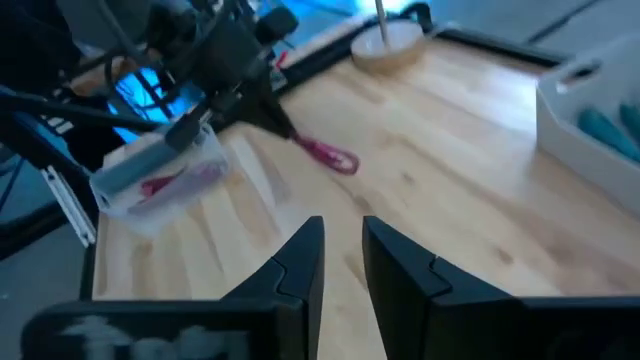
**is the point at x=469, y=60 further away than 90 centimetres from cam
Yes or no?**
No

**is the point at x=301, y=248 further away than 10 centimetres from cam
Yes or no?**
No

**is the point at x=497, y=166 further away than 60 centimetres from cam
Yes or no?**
No

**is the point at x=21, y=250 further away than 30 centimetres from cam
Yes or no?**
Yes

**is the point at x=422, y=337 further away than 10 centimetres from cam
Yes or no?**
No

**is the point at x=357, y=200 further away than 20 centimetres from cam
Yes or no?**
Yes

